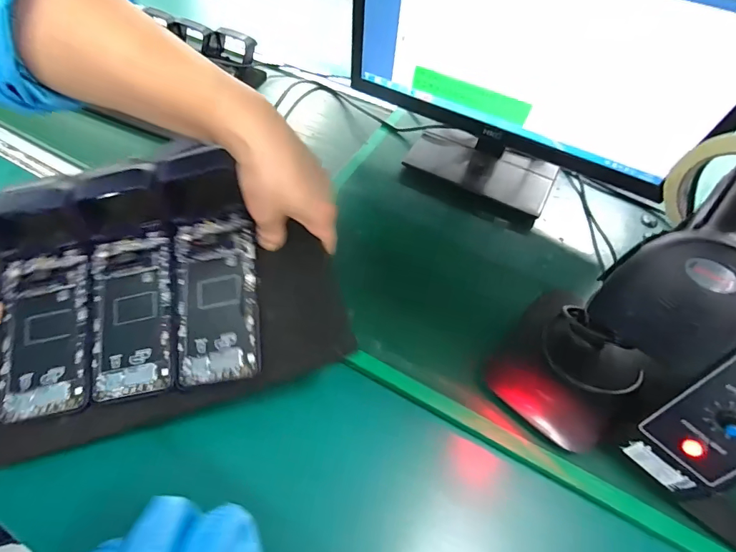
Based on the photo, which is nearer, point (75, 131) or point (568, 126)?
point (568, 126)

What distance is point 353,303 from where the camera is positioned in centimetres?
47.6

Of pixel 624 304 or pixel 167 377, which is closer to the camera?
pixel 624 304

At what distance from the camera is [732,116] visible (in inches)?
17.22

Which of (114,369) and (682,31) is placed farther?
(682,31)

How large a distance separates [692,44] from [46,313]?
678 millimetres

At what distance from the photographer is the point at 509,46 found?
52.2cm

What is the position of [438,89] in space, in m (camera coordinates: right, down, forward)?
(0.092, -0.251, 0.570)

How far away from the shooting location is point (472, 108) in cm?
57.1

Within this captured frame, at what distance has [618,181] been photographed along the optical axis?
1.778 ft

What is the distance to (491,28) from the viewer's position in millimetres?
513

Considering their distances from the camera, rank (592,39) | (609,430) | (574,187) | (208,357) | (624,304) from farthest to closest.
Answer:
(574,187)
(592,39)
(609,430)
(208,357)
(624,304)

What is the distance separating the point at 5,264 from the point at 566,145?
651mm

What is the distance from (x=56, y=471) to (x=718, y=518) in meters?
0.590

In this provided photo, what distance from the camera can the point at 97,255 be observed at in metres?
0.393

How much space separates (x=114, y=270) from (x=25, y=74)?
0.593 ft

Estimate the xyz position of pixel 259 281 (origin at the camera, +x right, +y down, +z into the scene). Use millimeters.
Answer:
(-101, 5, 374)

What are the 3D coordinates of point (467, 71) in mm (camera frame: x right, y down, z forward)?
(125, -263, 545)

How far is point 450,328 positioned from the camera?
1.542ft

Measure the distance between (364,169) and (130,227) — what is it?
1.090ft

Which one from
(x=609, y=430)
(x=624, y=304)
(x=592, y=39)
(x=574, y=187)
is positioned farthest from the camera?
(x=574, y=187)

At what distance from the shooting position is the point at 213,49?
2.563 ft

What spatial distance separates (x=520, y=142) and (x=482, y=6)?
17.2 centimetres
